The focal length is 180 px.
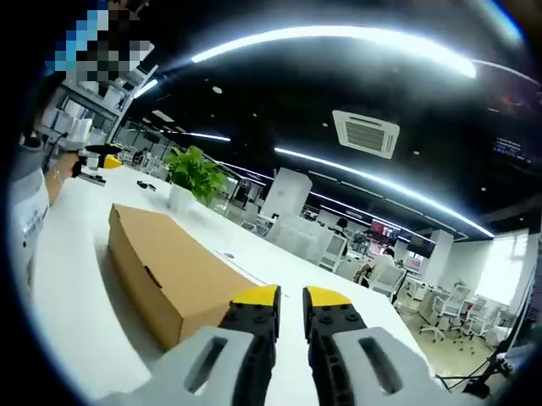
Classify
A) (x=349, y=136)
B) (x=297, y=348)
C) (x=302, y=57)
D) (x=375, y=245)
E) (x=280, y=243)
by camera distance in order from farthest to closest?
1. (x=375, y=245)
2. (x=349, y=136)
3. (x=302, y=57)
4. (x=280, y=243)
5. (x=297, y=348)

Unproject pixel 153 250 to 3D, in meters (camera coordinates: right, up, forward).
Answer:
(-0.180, -0.061, 0.188)

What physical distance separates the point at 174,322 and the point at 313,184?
578.8 cm

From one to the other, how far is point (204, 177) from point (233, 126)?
3.984 metres

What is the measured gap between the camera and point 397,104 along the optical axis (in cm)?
156.8

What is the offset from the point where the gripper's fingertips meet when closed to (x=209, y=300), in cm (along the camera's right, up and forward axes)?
(-9.3, -4.7, 3.1)

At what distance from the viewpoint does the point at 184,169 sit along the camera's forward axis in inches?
28.37

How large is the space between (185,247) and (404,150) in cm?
306.5

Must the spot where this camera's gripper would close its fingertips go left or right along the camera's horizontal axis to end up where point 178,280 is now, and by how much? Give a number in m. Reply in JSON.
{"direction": "left", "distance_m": 0.133}

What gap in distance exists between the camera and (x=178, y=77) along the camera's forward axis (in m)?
2.448

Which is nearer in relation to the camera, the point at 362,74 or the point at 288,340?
the point at 288,340

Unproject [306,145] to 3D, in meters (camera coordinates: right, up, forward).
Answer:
(0.475, 1.355, 3.772)

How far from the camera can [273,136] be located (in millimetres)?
3986

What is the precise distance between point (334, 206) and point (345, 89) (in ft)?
13.173

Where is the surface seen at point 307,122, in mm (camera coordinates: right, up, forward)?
(398, 1503, 2921)

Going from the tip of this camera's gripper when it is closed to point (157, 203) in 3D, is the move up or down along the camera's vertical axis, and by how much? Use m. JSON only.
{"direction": "up", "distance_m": 0.069}

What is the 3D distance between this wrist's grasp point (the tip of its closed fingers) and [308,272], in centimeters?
74.2

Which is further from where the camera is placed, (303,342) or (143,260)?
(303,342)

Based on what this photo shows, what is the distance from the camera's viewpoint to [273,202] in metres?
5.504

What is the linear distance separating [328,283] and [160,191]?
122.2 centimetres

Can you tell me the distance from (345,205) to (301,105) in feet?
11.919

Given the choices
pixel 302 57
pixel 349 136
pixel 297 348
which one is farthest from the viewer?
pixel 349 136

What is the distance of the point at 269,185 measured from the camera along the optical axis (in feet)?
18.264

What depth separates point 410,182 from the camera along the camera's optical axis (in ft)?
9.907

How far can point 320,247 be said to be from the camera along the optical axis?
1.222 m

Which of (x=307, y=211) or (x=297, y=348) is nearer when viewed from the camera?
(x=297, y=348)

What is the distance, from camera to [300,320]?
0.347 meters
